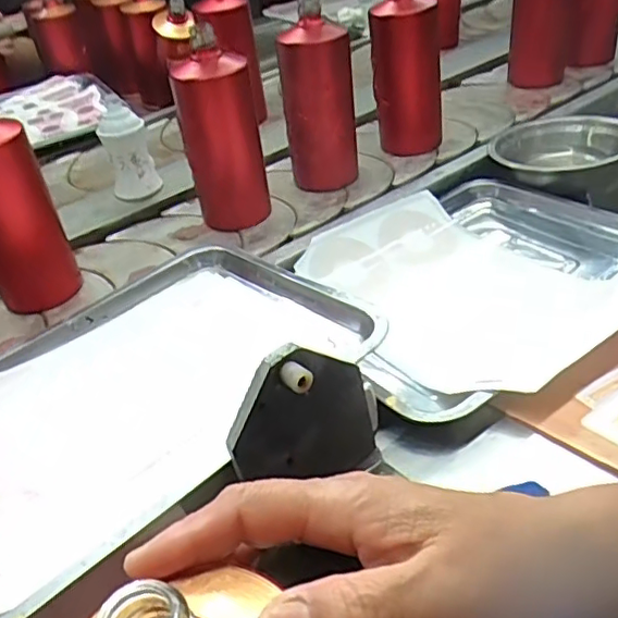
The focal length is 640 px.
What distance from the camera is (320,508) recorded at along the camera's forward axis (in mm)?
211

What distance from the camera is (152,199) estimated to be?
2.708 ft

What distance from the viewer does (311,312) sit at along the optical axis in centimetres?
54.4

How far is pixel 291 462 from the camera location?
1.328 feet

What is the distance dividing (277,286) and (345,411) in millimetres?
179

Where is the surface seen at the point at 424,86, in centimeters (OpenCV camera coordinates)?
(14.2, -27.3, 78.6)

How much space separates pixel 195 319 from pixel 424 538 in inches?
15.63

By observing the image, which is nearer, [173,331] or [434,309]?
[173,331]

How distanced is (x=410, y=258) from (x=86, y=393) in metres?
0.356

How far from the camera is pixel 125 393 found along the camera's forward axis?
0.501 meters

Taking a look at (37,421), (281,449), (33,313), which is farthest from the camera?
(33,313)

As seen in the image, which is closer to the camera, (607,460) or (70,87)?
(607,460)

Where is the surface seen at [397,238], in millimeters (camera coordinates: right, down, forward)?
(97, -77, 702)

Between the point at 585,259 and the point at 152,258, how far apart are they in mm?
457

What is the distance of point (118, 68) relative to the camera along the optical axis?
128.9 cm

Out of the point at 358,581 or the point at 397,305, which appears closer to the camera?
the point at 358,581

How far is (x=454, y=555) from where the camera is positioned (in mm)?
193

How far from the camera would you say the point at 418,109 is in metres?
0.837

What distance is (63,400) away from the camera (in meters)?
0.504

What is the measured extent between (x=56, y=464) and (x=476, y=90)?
2.894 ft

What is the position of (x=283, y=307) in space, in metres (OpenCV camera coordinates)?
(-0.023, -0.001, 0.565)

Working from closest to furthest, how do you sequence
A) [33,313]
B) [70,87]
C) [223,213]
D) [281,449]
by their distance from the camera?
[281,449] < [33,313] < [223,213] < [70,87]

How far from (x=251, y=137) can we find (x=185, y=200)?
15.4 cm
